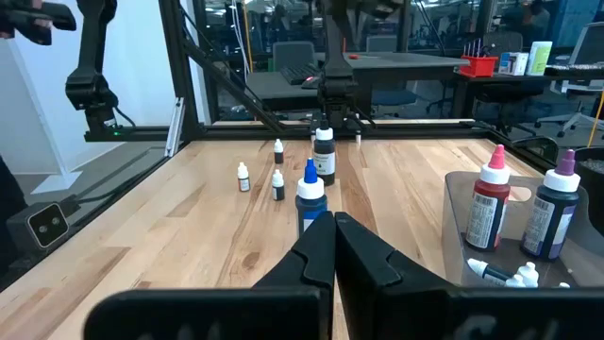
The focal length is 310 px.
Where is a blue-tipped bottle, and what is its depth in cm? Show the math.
Position in the image: (311, 198)
Endpoints: (295, 198), (326, 195)
Size in pixels = √((326 - 295)² + (198 - 195)²) = 31 px
Real size ≈ 3.3 cm
Distance from the camera = focal length · real size / size in pixels = 310 · 3.3 / 31 = 33.0 cm
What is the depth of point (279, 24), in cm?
351.5
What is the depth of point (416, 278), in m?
0.060
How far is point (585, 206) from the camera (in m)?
0.311
